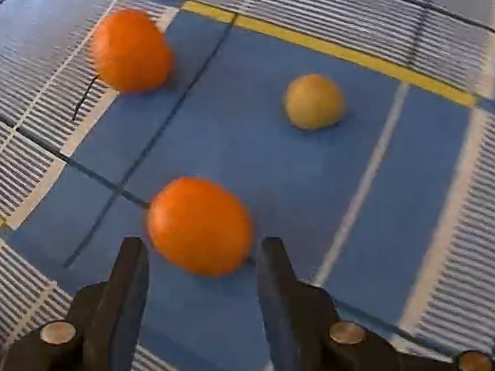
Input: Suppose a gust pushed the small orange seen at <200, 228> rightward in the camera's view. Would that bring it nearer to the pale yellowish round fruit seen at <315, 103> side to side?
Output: yes
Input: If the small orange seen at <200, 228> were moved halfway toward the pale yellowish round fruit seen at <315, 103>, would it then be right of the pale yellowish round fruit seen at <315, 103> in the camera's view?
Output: no
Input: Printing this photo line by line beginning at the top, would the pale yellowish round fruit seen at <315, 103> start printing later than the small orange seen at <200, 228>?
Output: no
